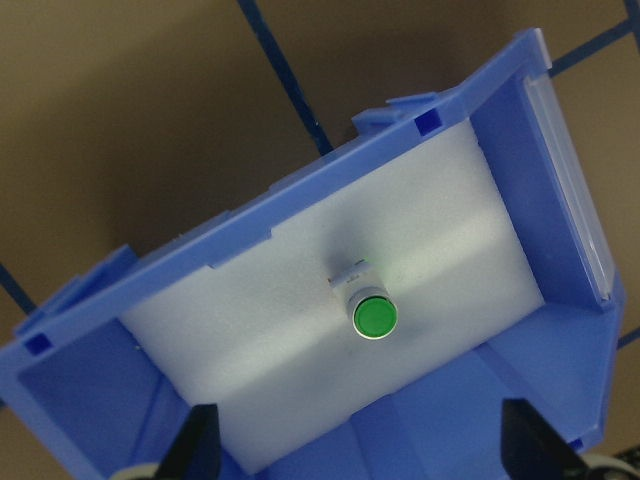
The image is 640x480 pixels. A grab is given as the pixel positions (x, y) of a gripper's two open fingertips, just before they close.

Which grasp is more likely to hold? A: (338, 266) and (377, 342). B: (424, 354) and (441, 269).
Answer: A

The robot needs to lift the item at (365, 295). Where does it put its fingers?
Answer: [[331, 317], [397, 279]]

